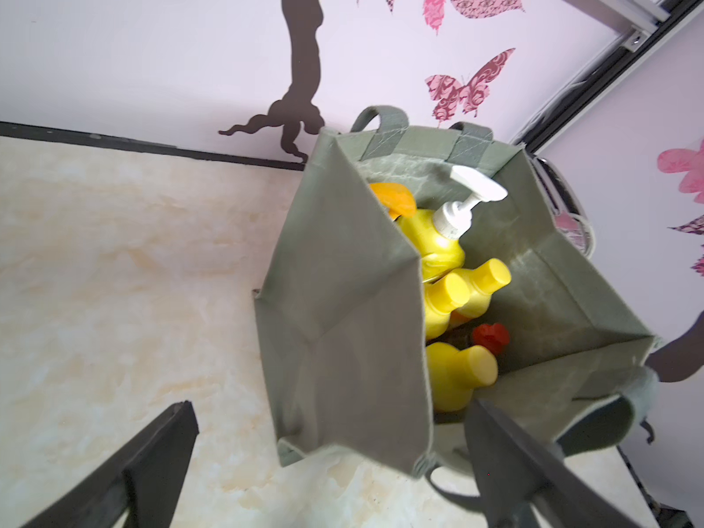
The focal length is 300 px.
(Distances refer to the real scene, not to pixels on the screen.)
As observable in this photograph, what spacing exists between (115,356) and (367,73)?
556mm

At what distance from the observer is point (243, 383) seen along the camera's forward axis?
14.58 inches

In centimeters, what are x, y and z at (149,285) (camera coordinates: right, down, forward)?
(-26.7, 2.7, 36.8)

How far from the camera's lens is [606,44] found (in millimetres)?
646

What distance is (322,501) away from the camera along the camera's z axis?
35.5 centimetres

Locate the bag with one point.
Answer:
(342,320)

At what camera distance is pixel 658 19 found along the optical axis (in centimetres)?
57.1

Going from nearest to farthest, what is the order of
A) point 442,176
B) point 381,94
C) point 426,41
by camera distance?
point 442,176 < point 426,41 < point 381,94

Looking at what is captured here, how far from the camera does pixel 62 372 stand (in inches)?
11.54

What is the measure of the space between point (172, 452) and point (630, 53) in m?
0.919

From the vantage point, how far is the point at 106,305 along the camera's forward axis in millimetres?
337

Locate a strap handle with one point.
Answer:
(455, 500)

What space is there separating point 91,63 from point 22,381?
1.263 ft

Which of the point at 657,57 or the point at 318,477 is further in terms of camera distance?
the point at 657,57

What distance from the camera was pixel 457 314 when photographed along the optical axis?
33.1 cm

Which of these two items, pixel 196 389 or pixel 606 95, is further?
pixel 606 95

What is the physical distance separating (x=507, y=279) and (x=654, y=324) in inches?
21.39

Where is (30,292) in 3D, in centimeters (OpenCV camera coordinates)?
(-36.8, 3.1, 30.8)

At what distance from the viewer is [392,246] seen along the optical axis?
0.626 ft
